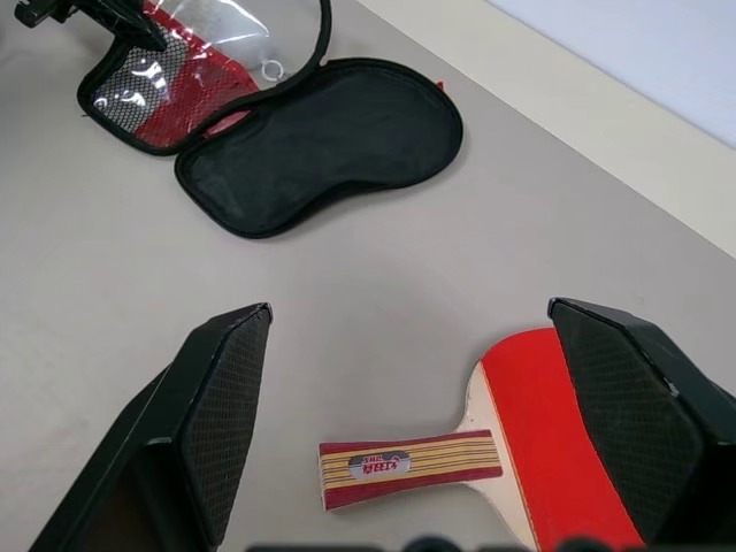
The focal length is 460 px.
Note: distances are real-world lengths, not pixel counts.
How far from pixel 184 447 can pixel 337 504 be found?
0.168 meters

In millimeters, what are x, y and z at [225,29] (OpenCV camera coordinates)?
(-119, -215, 392)

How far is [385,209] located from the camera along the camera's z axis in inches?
13.63

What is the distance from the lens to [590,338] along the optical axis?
0.088 m

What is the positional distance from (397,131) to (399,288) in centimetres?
15.9

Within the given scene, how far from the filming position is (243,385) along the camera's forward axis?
8.4cm

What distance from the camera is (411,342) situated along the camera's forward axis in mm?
287

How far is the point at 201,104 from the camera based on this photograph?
365 mm

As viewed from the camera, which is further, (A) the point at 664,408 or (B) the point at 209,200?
(B) the point at 209,200

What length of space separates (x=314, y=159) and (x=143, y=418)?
320 mm

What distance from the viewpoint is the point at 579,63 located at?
496 mm

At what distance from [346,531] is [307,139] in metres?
0.283

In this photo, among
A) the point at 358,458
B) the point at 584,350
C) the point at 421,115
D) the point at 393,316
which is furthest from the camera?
the point at 421,115

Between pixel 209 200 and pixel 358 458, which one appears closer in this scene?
pixel 358 458

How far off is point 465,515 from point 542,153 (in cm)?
31.8

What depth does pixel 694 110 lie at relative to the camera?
0.438 m

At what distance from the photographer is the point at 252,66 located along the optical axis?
40.8 centimetres

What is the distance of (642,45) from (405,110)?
0.816 ft

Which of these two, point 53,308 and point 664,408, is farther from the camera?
point 53,308

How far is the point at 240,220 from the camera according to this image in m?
0.320

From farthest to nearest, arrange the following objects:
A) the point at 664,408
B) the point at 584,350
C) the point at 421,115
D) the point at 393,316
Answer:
the point at 421,115 > the point at 393,316 > the point at 584,350 > the point at 664,408

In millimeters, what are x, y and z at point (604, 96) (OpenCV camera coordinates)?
(253, -188, 471)

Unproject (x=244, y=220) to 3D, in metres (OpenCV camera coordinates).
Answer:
(-0.083, -0.039, 0.320)
